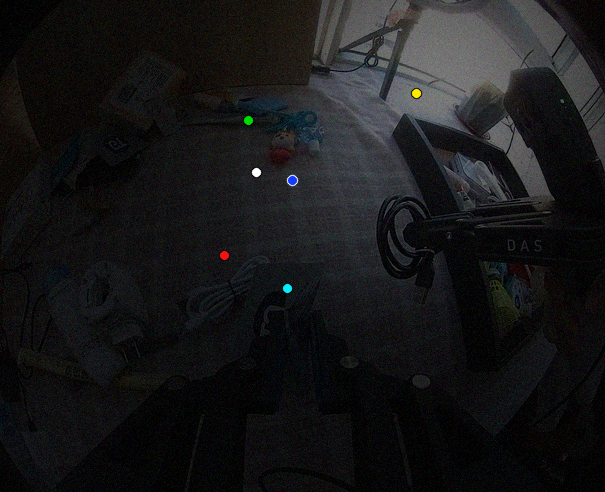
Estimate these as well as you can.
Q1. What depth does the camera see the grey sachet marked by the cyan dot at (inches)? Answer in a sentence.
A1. The image puts the grey sachet marked by the cyan dot at a depth of 5.1 in.

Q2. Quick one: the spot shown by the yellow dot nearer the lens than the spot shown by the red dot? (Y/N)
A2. N

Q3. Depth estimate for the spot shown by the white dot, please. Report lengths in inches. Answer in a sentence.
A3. The spot shown by the white dot sits 9.3 in from the camera.

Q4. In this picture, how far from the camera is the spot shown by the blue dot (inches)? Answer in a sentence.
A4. The z-distance from the camera to the spot shown by the blue dot is 9.5 in.

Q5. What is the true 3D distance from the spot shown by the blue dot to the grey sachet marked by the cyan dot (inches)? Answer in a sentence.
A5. Measured in 3D, the distance from the spot shown by the blue dot to the grey sachet marked by the cyan dot is 5.8 in.

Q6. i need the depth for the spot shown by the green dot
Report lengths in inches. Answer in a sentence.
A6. In this image, the depth of the spot shown by the green dot is roughly 9.8 in.

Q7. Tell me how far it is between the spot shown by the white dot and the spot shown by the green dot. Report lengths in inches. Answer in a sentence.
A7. The real-world distance between the spot shown by the white dot and the spot shown by the green dot is approximately 3.2 in.

